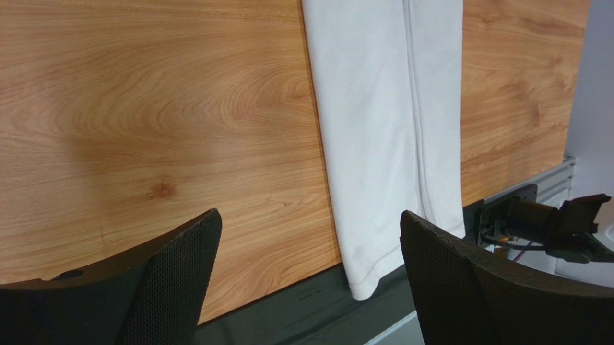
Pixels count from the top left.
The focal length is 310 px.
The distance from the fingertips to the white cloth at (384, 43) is 22.5 cm.
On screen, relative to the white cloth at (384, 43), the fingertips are lower.
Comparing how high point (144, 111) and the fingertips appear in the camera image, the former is higher.
